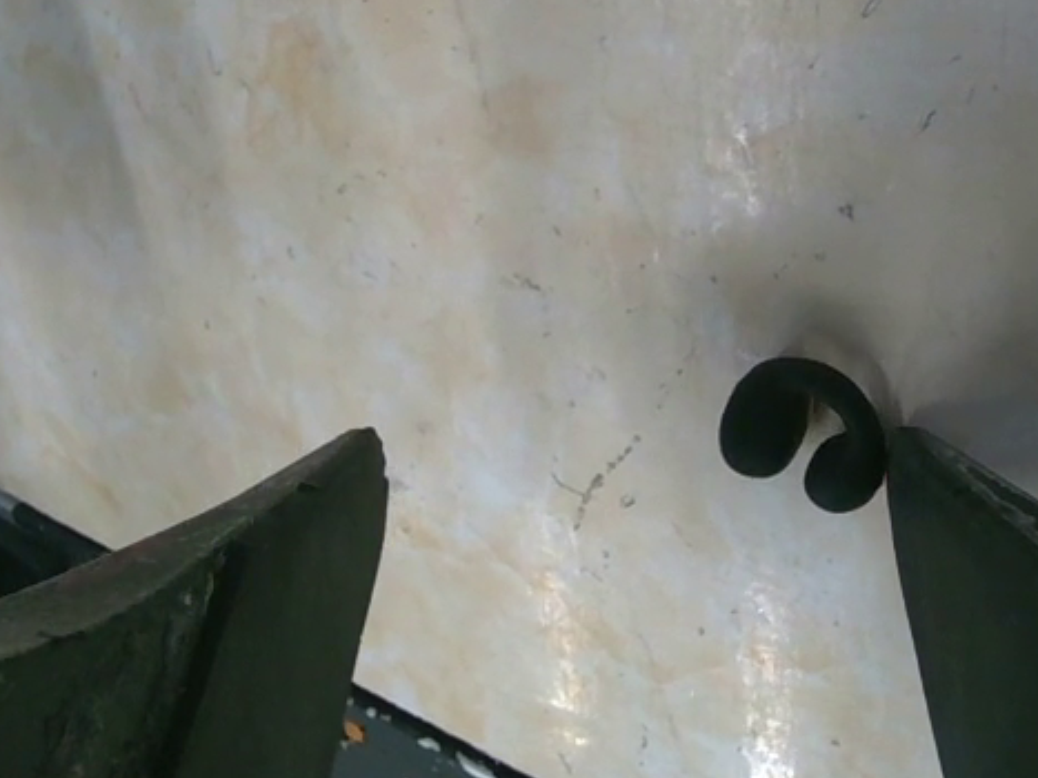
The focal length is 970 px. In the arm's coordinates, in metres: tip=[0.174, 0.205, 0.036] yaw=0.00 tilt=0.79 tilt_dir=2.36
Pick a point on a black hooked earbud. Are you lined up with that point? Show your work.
Black hooked earbud: at (783, 385)
Where the gripper would land if lowered straight down: (722, 392)
Offset right in the picture ≈ 0.014 m
Offset up in the picture ≈ 0.006 m
Picture right, in the arm's axes = (cos(yaw), sin(yaw)) = (cos(0.00), sin(0.00)) = (1.000, 0.000)
Picture up, in the arm's axes = (-sin(yaw), cos(yaw)) = (0.000, 1.000)
Move = offset right · picture right + offset up · picture up = 0.014 · (1.000, 0.000) + 0.006 · (0.000, 1.000) = (0.014, 0.006) m
New position = tip + move = (0.174, 0.205) + (0.014, 0.006) = (0.188, 0.211) m
Length of the move = √(0.014² + 0.006²) = 0.015 m
Lined up (within 0.02 m)? 0.015 < 0.02, so yes
